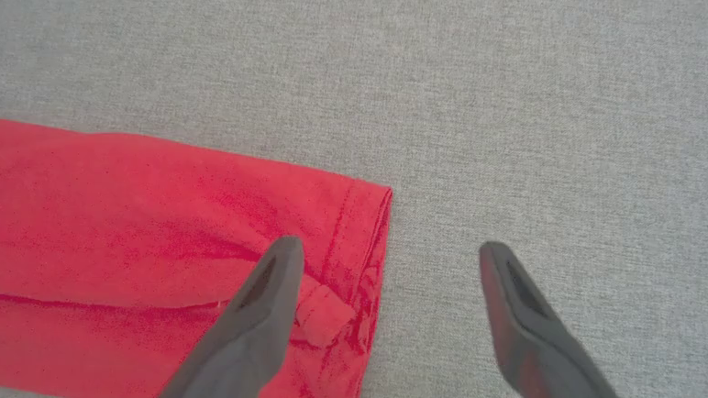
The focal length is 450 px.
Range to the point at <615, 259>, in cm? 19.8 centimeters.
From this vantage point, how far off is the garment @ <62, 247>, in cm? 21.6 centimeters.
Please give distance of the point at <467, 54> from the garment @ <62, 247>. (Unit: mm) 220 millimeters.
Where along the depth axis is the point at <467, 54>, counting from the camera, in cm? 23.7 centimeters.
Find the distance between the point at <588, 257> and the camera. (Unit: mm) 200 millimeters.
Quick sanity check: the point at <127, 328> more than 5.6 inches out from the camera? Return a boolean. True
